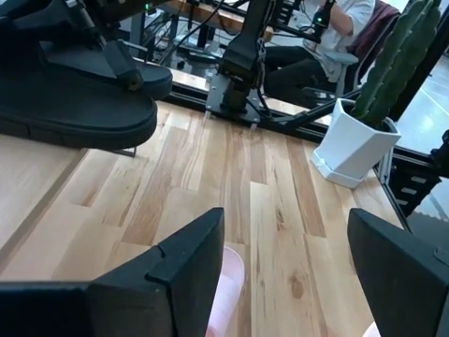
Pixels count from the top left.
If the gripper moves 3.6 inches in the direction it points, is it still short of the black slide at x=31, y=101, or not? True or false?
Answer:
true
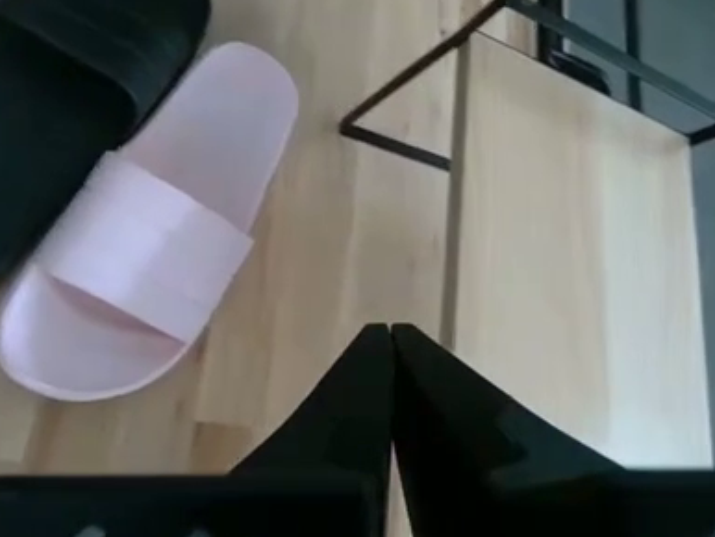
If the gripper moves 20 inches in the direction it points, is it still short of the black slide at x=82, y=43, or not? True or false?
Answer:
false
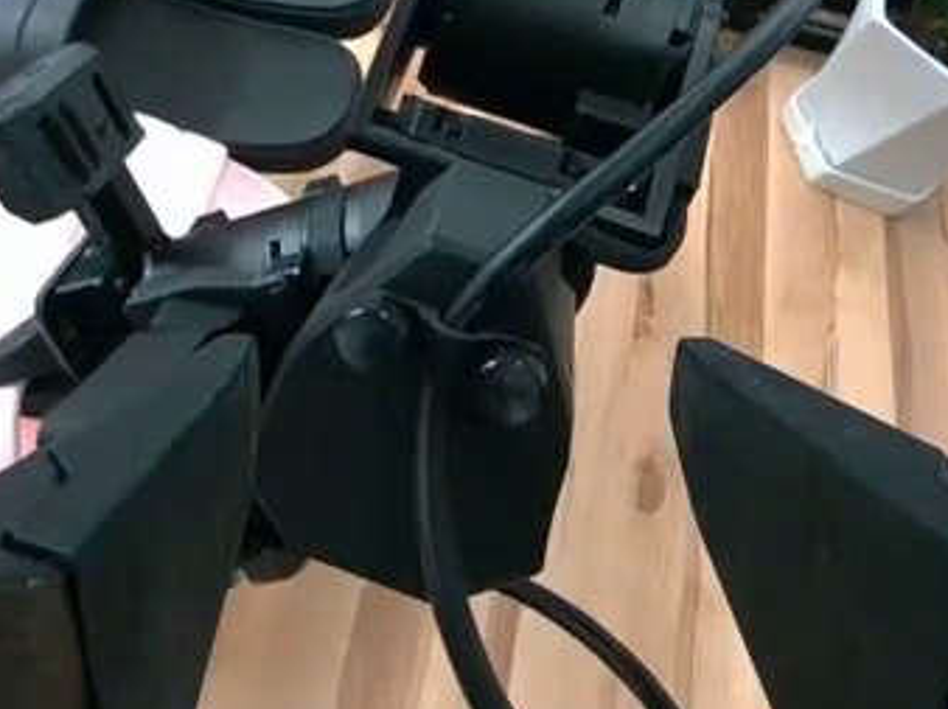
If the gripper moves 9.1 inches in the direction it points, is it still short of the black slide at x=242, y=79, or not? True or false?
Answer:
true
